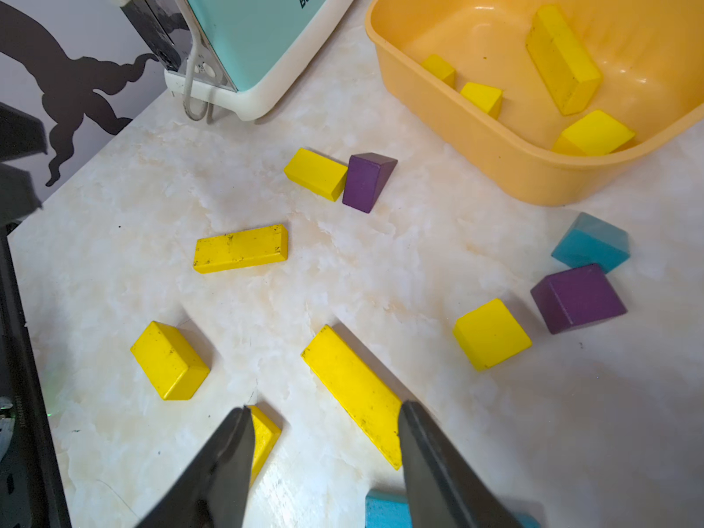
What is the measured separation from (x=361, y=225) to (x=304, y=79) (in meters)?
0.207

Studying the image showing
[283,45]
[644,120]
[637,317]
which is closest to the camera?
[637,317]

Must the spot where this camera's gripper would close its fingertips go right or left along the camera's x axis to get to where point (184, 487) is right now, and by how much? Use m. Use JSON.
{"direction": "left", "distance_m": 0.027}

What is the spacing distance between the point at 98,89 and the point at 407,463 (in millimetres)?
576

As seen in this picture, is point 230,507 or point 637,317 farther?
point 637,317

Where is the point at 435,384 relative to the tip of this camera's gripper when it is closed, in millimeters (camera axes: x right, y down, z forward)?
(64, 28, 112)

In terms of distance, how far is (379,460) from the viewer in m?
0.199

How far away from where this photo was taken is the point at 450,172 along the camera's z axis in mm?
264

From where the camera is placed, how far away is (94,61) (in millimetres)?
376

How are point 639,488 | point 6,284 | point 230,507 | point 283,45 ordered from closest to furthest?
1. point 230,507
2. point 639,488
3. point 283,45
4. point 6,284

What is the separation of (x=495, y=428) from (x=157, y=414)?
0.838 feet

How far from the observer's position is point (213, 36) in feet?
0.830

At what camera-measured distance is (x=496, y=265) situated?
0.754 feet

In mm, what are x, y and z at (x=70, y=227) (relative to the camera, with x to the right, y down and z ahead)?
(-360, -43, 343)

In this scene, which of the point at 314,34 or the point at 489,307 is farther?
the point at 314,34

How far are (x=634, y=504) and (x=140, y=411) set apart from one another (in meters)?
0.336

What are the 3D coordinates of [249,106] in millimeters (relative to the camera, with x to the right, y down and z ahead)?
(-114, -161, 309)

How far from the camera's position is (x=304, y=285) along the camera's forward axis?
0.253 metres

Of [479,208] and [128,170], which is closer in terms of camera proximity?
[479,208]

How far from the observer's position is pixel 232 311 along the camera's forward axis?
0.845 feet

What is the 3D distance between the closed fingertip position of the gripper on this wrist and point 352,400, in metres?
0.111

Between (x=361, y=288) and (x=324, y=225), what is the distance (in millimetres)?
68

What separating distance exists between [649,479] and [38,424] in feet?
1.499

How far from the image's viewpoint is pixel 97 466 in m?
0.231

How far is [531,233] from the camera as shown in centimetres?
23.3

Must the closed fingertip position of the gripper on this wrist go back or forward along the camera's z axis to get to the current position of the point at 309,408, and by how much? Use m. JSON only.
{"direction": "forward", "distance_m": 0.121}

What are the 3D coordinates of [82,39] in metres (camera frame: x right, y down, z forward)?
(-0.364, -0.282, 0.355)
